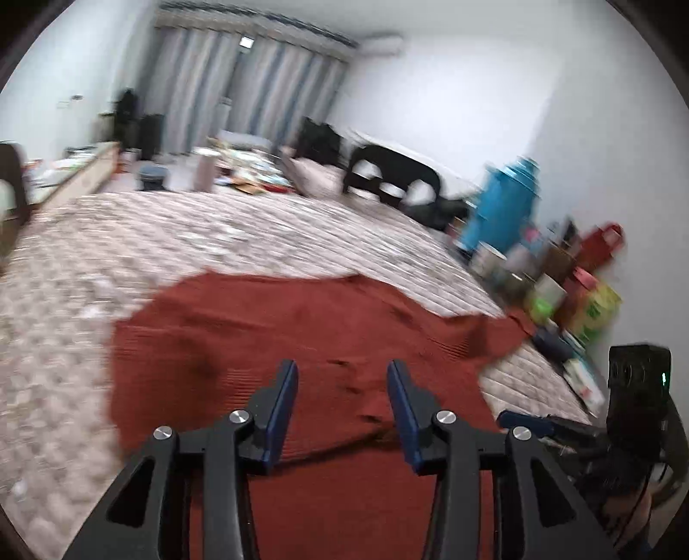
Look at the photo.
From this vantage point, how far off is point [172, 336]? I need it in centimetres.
16.9 centimetres

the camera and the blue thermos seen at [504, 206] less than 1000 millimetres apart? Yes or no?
yes

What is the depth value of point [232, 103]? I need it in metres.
2.892 metres

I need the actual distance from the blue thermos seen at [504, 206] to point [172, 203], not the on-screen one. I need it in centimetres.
81.0 centimetres

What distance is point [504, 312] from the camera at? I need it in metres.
0.502 metres

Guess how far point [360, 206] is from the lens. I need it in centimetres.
66.2 centimetres

